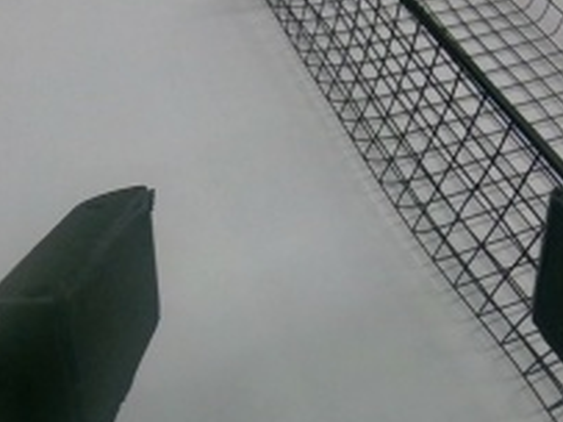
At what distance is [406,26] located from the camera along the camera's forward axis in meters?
0.32

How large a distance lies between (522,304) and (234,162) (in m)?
0.13

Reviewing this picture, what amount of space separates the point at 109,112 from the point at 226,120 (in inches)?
1.96

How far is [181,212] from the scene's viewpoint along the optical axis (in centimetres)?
23.3

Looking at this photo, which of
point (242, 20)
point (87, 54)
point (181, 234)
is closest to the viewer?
point (181, 234)

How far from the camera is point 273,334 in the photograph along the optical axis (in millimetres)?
202

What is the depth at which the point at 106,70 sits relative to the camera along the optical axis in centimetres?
28.3

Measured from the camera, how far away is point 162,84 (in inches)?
10.98

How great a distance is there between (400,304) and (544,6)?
0.740 feet

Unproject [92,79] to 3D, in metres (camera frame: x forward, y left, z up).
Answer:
(0.278, 0.084, 0.059)

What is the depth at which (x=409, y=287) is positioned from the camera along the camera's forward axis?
0.713 ft

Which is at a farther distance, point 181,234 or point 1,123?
point 1,123

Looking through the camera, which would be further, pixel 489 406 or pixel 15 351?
pixel 489 406

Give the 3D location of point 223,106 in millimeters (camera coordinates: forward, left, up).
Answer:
(272, 25, 46)

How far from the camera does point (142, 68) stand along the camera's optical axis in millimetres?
285

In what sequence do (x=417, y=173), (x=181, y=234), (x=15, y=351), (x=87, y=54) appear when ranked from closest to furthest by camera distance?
(x=15, y=351) < (x=181, y=234) < (x=417, y=173) < (x=87, y=54)

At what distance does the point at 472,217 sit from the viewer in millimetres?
235

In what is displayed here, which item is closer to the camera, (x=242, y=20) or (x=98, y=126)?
(x=98, y=126)

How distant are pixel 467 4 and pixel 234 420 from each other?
266mm

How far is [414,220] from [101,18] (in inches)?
7.34

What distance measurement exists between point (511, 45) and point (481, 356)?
0.613 feet

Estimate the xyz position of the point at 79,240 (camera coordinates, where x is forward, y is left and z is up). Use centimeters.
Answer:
(8.8, 2.9, -0.4)

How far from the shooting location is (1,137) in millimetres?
252
